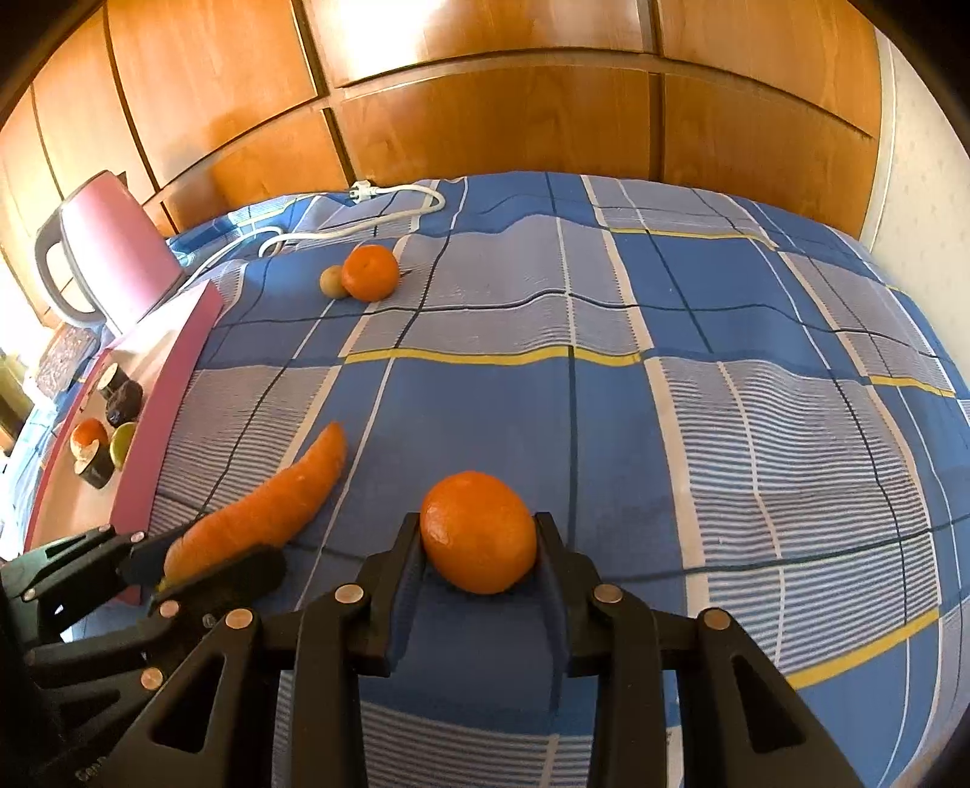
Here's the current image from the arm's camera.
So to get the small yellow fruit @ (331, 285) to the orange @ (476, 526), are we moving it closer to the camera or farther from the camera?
Closer
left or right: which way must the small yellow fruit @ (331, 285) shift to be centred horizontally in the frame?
Right
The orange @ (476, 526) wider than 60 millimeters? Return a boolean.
False
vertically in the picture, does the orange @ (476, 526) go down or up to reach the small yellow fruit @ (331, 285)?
Up
